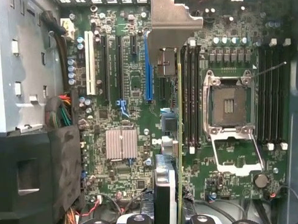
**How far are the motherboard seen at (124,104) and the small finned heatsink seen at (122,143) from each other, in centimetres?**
5.6 centimetres

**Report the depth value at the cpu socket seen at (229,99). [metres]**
0.350 metres

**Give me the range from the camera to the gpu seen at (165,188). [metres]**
0.123 metres

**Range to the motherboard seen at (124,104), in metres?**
0.347 metres

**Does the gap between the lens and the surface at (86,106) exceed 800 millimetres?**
no

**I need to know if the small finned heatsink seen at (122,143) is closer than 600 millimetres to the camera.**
yes

